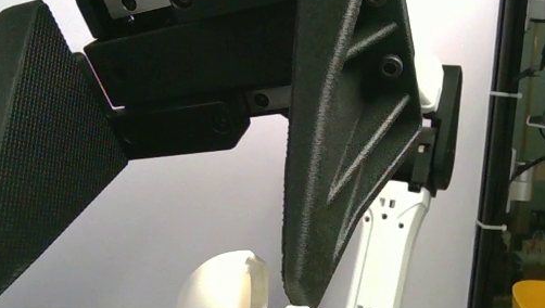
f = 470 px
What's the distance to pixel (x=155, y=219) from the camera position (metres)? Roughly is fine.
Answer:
0.75
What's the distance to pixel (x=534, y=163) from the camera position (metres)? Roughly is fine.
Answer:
0.70
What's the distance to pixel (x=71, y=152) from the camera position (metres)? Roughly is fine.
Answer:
0.16
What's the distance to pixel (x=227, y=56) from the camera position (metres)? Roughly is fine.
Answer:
0.16
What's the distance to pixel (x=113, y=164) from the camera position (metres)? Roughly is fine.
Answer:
0.18
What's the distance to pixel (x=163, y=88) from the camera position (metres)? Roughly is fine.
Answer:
0.17
